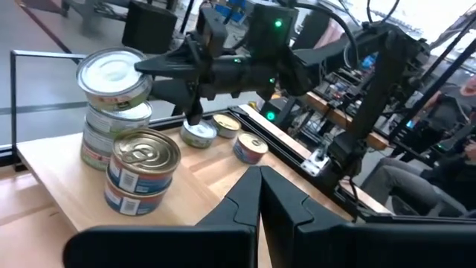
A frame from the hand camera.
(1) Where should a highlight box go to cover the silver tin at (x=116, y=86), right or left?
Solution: left
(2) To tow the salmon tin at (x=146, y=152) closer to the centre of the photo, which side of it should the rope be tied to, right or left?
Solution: right
